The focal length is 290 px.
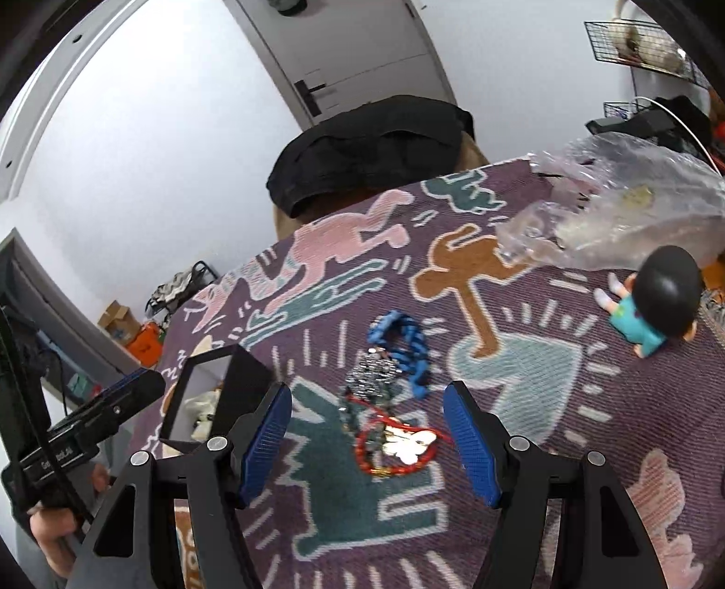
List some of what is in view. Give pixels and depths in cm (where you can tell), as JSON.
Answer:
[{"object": "black cloth", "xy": [376, 139], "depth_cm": 56.9}, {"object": "doll", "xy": [654, 301]}, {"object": "crumpled clear plastic bag", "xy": [631, 204]}, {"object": "red bead bracelet", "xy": [376, 452]}, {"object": "white butterfly pendant", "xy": [410, 442], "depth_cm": 18.9}, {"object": "blue chain", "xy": [406, 340]}]

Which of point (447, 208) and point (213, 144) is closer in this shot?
point (447, 208)

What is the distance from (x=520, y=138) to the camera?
0.971 metres

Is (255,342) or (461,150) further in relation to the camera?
(461,150)

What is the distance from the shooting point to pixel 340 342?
0.987ft

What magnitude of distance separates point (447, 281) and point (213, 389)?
0.324m

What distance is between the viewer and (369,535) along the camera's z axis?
14.9cm

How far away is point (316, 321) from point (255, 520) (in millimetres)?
235

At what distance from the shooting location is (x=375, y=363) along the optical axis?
25.1cm

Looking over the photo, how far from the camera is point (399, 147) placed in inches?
21.60

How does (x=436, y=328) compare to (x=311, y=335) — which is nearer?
(x=436, y=328)

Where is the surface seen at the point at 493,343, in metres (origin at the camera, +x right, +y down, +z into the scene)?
(0.112, 0.041, 0.222)

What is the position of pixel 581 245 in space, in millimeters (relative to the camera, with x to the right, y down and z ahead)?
(178, -43, 181)

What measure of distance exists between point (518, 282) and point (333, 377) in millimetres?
207

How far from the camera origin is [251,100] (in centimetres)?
123.9

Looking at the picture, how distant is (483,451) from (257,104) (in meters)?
1.743

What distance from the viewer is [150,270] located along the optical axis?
5.724 feet

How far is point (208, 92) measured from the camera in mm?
1142
